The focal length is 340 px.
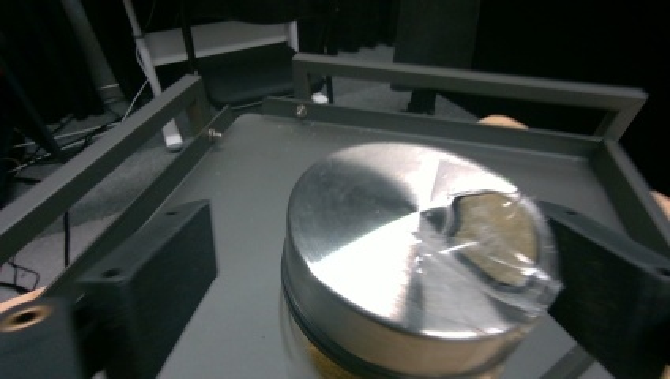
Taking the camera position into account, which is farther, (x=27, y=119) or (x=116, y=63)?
(x=116, y=63)

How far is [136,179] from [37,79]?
789mm

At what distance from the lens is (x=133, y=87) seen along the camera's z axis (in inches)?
78.97

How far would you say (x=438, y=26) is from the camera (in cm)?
107.7

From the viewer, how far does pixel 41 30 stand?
5.296 ft

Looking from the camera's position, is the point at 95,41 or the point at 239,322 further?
the point at 95,41

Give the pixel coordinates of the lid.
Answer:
(380, 229)

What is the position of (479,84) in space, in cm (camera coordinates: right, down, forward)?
(14.1, -10.3, 33.4)

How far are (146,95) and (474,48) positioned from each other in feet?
6.069

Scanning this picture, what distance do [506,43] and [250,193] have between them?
97.7 centimetres

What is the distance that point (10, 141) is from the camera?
59.75 inches

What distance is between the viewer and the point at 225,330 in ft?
0.822

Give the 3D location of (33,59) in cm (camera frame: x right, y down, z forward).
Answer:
(-148.9, -64.7, 168.4)

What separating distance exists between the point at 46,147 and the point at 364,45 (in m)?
2.017

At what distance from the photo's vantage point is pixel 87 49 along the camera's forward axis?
1883 mm

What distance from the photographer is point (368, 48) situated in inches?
100.95

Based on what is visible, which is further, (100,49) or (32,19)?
(100,49)

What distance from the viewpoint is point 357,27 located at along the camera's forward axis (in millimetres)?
2435
